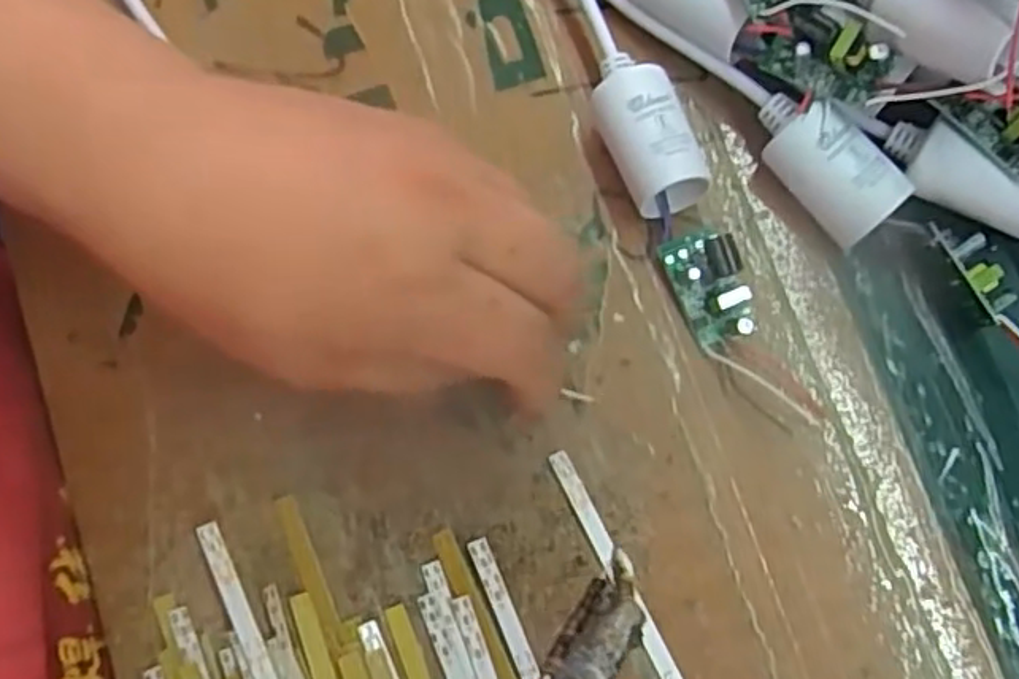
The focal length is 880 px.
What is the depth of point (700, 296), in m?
0.282
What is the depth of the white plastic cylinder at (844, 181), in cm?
28.8
